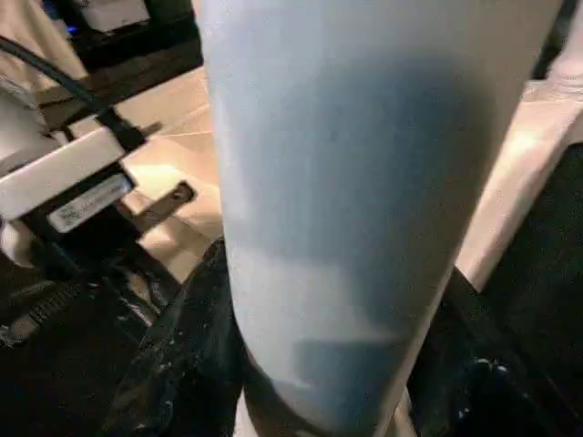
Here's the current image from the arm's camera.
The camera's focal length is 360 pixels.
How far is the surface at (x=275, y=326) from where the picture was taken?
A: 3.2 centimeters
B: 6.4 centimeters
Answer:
B
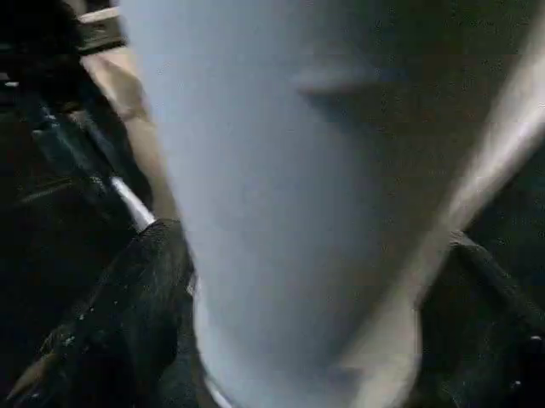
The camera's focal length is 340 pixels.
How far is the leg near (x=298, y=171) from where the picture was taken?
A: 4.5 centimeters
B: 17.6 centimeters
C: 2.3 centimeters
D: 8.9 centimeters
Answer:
A
